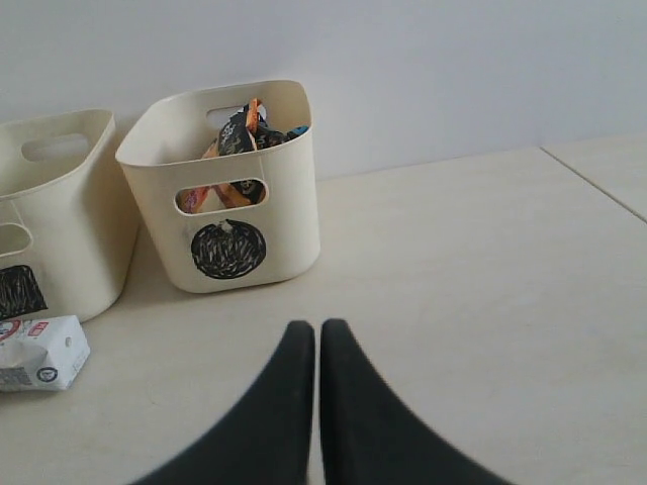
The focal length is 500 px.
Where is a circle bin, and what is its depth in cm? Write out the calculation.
Location: (264, 243)
Edge pixels: (137, 202), (314, 173)
Size in the image = sqrt((314 - 137)^2 + (202 - 173)^2) = 179 px
Physical size ≈ 15.7 cm
Distance from the camera = focal length * physical size / size in the image = 500 * 15.7 / 179 = 43.9 cm
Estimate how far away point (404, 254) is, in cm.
49.9
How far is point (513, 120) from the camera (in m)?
0.658
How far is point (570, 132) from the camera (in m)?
0.672
